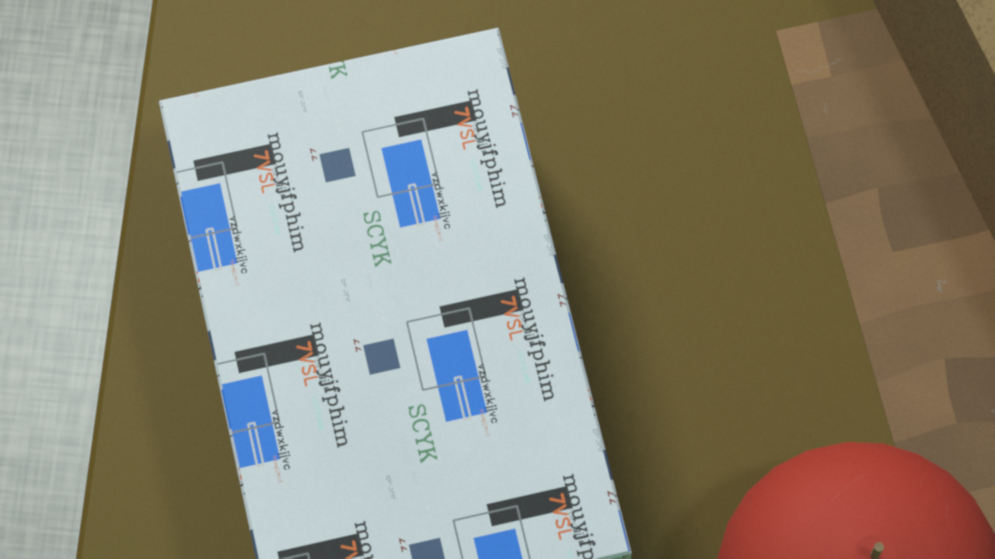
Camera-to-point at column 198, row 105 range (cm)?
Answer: 86.4 centimeters.
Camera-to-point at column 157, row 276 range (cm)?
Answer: 91.8 centimeters.
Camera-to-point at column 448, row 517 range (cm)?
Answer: 82.5 centimeters.
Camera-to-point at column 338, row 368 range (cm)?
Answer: 83.9 centimeters.
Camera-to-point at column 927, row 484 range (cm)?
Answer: 82.8 centimeters.
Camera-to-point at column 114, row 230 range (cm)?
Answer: 192.9 centimeters.
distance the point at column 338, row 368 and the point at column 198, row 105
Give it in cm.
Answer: 8.9 centimeters.
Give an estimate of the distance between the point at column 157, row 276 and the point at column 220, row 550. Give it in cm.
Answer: 8.8 centimeters.
